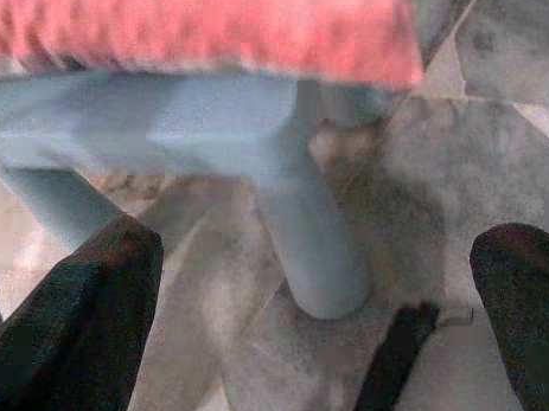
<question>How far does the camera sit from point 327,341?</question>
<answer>About 518 millimetres from the camera.</answer>
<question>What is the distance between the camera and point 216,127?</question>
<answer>Maybe 279 millimetres.</answer>
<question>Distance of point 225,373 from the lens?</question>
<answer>Its depth is about 532 millimetres.</answer>
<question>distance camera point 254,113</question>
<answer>It's roughly 272 millimetres from the lens.</answer>
